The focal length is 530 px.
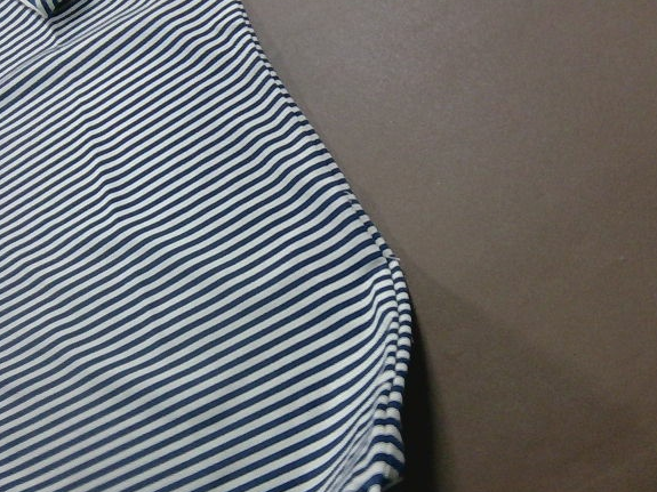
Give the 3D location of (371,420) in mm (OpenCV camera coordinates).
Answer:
(16, 64, 194)

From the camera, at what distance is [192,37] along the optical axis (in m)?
0.292

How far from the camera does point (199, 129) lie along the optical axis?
0.277 meters

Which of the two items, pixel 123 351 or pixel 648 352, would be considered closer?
pixel 648 352

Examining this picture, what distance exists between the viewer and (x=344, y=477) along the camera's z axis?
0.192m

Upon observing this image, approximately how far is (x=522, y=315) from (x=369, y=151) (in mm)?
100

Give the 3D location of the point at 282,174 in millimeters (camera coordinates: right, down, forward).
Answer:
(-22, -35, 255)

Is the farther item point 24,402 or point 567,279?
point 24,402

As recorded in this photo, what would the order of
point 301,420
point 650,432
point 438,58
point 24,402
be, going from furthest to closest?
1. point 24,402
2. point 438,58
3. point 301,420
4. point 650,432

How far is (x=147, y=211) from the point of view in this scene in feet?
0.903

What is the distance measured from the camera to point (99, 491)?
0.808 ft

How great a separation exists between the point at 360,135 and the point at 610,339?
0.137m

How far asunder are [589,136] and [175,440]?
22.4 cm

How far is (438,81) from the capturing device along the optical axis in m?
0.246

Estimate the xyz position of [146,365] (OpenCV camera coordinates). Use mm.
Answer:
(-87, 58, 255)

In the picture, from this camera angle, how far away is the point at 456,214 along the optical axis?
22.9 cm

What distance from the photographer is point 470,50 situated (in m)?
0.244

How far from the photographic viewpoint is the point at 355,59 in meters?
0.261

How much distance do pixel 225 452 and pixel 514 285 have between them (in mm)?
142

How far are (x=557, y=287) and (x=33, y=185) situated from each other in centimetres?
28.1

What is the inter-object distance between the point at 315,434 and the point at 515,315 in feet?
0.314

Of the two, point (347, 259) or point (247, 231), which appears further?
point (247, 231)

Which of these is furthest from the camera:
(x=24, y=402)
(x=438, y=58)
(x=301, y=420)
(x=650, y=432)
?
(x=24, y=402)
